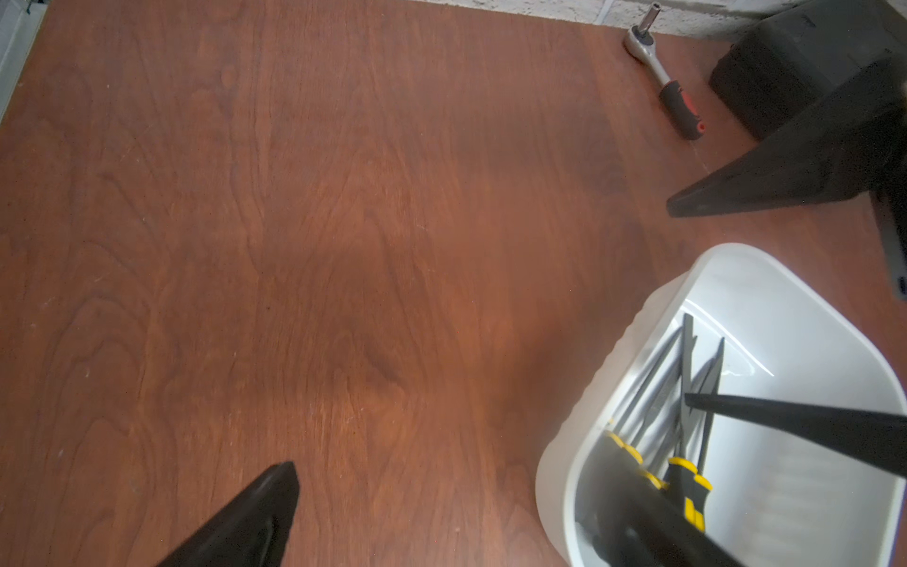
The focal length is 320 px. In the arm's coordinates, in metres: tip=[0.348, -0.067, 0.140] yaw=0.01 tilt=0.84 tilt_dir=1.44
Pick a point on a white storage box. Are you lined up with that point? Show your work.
White storage box: at (801, 506)
Spot straight below the gripper: (420, 437)
Offset right in the picture ≈ 0.277 m
Offset up in the picture ≈ -0.046 m
Picture right, in the arm's axes = (cos(yaw), sin(yaw)) = (cos(0.01), sin(0.01)) = (1.000, 0.010)
Picture up, in the arm's axes = (-sin(yaw), cos(yaw)) = (-0.010, 1.000)
Move = offset right × picture right + offset up × picture up = 0.277 × (1.000, 0.010) + (-0.046) × (-0.010, 1.000) = (0.277, -0.043) m
Goal = tip + move = (0.348, -0.067) + (0.277, -0.043) = (0.625, -0.110) m
Distance to move = √(0.277² + (-0.043)²) = 0.280 m
Lined up (within 0.02 m)? 0.280 ≥ 0.02, so no
